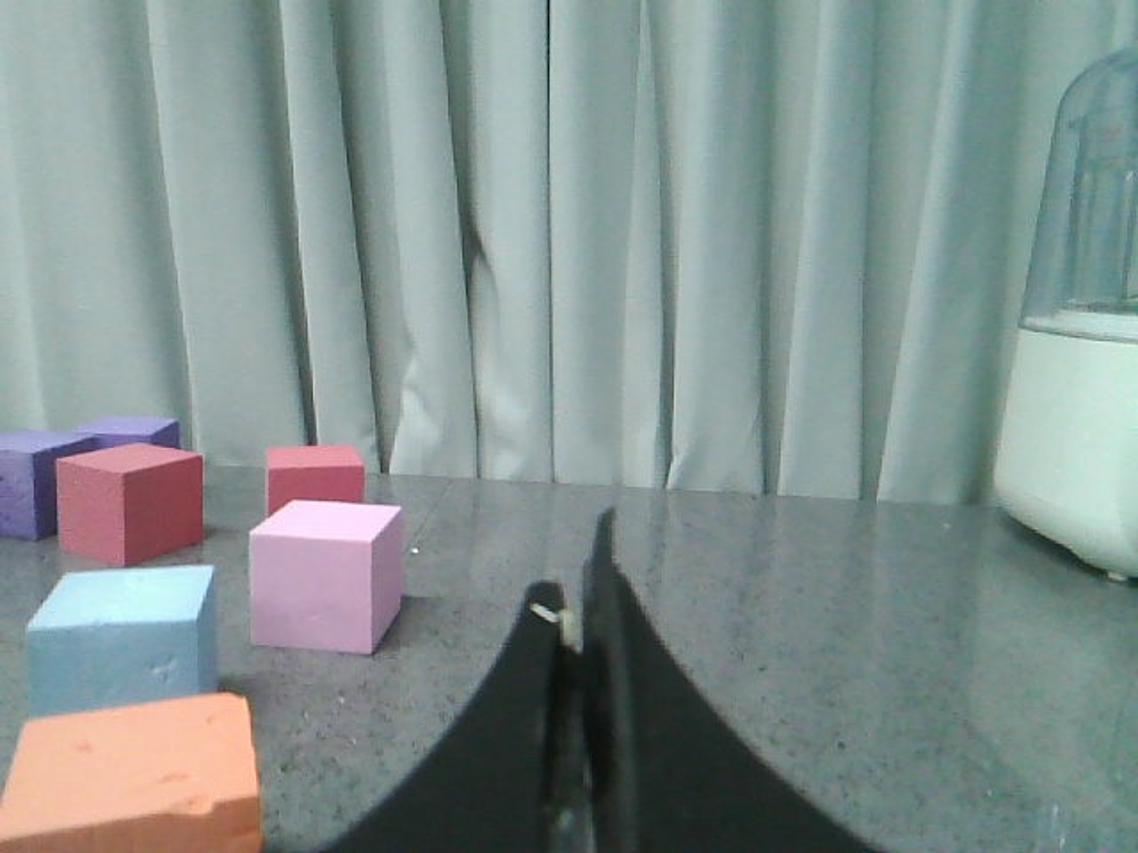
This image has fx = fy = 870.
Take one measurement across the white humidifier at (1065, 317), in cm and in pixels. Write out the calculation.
Real size ≈ 36.9 cm
Opposite edges: (1065, 91), (1065, 548)
Apparent size = 548 - 91 = 457 px
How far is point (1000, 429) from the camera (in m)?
0.785
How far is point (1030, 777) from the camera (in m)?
0.366
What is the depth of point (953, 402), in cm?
77.3
